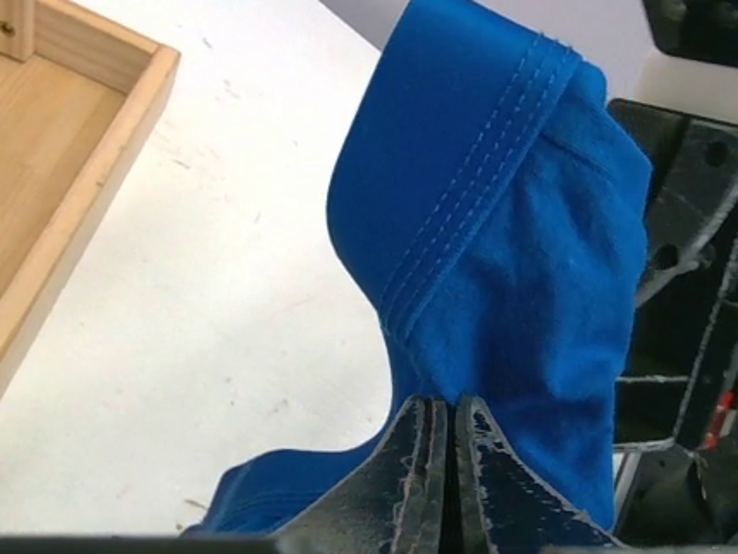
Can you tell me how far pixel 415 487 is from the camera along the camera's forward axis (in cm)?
9.9

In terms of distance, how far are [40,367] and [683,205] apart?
37.6 centimetres

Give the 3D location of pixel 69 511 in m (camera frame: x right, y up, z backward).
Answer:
(-0.158, -0.126, -0.412)

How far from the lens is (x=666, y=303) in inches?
9.06

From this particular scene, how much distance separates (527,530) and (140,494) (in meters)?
0.390

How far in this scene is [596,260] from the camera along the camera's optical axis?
0.146 meters

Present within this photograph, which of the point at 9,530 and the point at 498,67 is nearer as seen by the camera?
the point at 498,67

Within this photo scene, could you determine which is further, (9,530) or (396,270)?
(9,530)

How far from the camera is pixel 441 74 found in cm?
14.5

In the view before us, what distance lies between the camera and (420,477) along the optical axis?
0.102 meters

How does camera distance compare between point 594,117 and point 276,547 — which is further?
point 594,117

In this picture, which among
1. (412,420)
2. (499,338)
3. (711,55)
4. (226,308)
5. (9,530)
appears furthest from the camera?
(226,308)

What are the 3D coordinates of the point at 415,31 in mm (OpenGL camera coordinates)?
(9, 46, -148)

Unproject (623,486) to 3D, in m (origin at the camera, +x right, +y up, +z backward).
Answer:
(0.202, -0.168, -0.571)

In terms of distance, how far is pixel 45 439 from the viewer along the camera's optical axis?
1.412 ft

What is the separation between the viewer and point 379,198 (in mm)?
147

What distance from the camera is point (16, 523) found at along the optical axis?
39.9cm

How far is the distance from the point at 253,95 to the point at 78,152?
172 millimetres

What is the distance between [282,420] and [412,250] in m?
0.365

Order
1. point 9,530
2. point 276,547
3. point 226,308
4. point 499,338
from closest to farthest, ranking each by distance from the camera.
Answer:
point 276,547 → point 499,338 → point 9,530 → point 226,308

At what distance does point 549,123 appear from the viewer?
0.459ft

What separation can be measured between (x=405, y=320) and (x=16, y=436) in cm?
35.2

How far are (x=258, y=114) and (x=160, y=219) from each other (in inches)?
6.09
